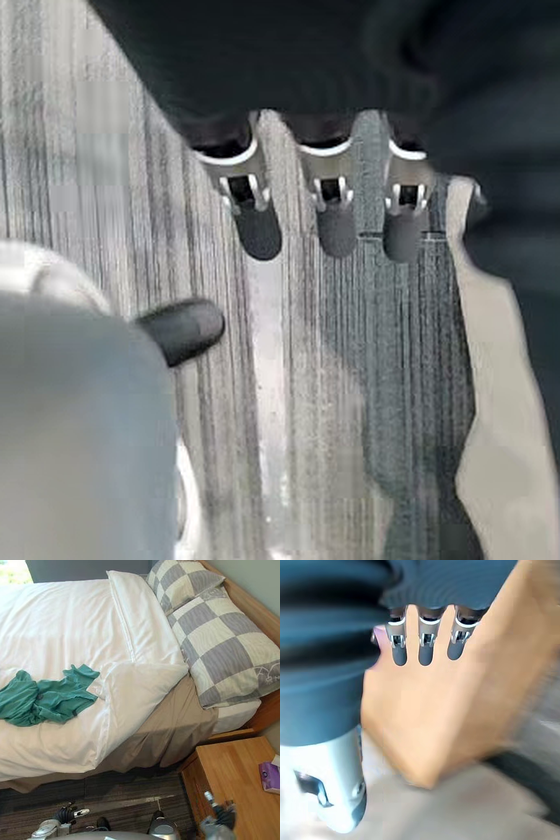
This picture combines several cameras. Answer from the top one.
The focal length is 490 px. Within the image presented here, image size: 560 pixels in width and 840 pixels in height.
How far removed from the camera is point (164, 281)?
57.1cm

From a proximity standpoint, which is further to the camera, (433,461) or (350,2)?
(433,461)

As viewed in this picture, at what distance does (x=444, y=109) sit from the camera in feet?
0.22

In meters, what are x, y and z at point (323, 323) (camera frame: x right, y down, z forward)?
(0.052, 0.052, 0.585)

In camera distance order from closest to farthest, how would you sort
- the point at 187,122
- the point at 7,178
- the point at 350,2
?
1. the point at 350,2
2. the point at 187,122
3. the point at 7,178

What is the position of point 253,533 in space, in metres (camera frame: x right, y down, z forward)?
(-0.029, 0.298, 0.592)

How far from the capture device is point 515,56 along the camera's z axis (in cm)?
5.5

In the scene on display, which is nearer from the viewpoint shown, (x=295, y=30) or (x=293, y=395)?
(x=295, y=30)

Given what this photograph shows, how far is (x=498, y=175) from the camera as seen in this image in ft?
0.20

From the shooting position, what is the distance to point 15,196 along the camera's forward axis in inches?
22.49

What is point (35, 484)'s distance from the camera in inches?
6.26

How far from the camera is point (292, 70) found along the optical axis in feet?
0.27

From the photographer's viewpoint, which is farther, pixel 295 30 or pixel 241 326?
pixel 241 326

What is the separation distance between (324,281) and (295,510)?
10.80 inches

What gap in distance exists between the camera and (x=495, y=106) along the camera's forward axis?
2.29 inches

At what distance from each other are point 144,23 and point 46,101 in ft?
1.90

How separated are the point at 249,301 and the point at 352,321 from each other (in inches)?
4.86

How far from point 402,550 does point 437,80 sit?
637mm

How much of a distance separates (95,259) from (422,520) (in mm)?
485

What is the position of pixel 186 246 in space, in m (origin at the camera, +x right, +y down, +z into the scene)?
(-0.103, -0.038, 0.575)

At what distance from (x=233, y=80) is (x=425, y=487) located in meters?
0.60

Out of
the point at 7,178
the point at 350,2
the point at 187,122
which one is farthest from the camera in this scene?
the point at 7,178

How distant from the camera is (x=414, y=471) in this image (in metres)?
0.58
